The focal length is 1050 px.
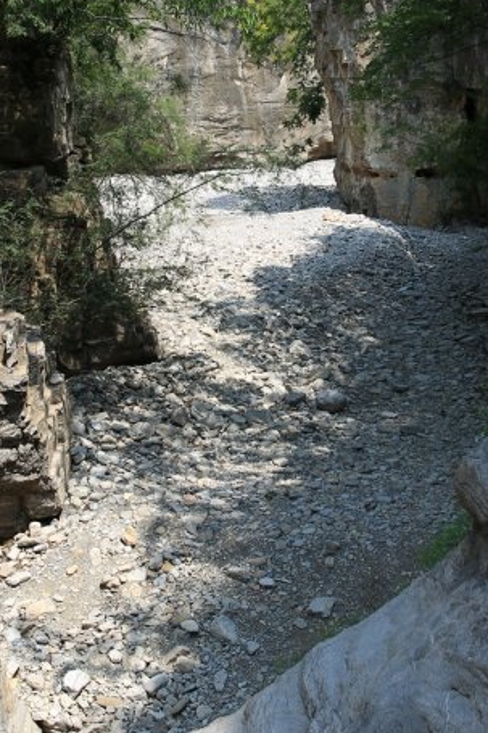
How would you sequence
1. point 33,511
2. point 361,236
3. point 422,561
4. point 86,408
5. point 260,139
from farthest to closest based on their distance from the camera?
point 260,139
point 361,236
point 86,408
point 33,511
point 422,561

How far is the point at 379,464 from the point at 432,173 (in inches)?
287

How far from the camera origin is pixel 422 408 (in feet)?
30.8

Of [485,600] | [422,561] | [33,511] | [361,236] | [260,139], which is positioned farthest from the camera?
[260,139]

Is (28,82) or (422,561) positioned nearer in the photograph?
(422,561)

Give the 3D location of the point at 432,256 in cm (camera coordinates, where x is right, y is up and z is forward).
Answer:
(239, 140, 1318)

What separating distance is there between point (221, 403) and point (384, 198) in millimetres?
6669

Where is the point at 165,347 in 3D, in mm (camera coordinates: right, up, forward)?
(-790, 211, 10593)

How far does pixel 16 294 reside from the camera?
846 centimetres

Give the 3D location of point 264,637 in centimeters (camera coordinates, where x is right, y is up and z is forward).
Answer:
(13, -162, 660)

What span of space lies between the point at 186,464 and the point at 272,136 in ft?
43.0

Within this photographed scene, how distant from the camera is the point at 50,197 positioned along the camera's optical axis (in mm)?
8854

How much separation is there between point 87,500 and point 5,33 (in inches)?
147

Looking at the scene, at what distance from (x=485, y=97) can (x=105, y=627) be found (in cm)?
784

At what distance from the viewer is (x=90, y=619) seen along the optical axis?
6.92 metres

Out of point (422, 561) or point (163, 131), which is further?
point (163, 131)

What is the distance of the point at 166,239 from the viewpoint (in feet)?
40.0

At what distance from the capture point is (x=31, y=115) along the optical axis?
28.5 ft

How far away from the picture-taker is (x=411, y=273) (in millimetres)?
12605

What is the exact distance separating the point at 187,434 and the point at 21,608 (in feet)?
8.10

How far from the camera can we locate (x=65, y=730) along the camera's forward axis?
6.05m

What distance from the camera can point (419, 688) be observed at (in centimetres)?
405

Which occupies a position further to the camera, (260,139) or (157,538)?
(260,139)
